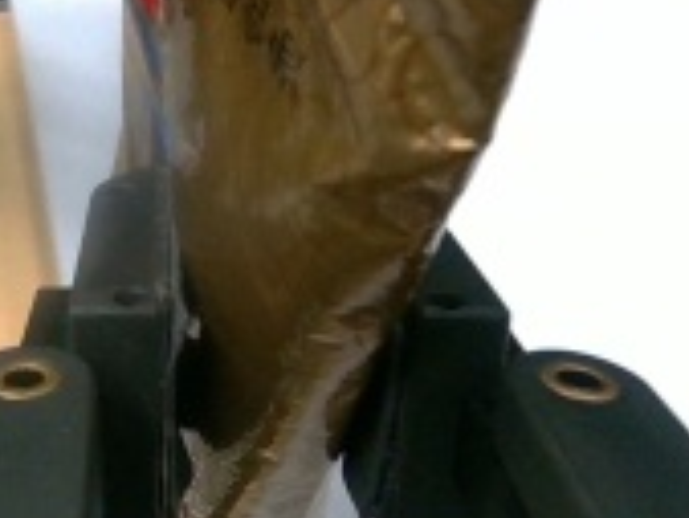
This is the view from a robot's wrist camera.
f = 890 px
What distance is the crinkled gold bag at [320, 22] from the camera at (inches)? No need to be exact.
2 inches
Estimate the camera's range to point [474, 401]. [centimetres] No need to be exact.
8 centimetres
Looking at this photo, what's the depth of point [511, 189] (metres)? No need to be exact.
0.43 metres
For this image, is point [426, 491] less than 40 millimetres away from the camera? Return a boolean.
False
